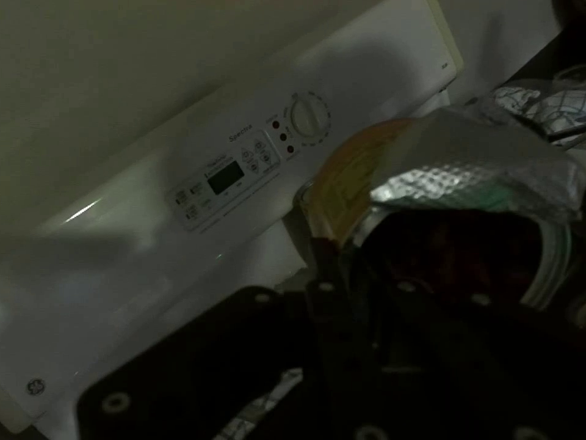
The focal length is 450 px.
Work out how far the spot at pixel (102,115) is from the camera's viewpoint.
Answer:
592 mm
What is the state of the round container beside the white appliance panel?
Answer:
Open, with its covering peeled back
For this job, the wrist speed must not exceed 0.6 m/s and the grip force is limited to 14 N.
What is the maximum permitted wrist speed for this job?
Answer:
0.6 m/s
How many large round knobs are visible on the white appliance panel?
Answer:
There is one large round knob visible on the panel.
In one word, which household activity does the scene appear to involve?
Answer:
Cooking
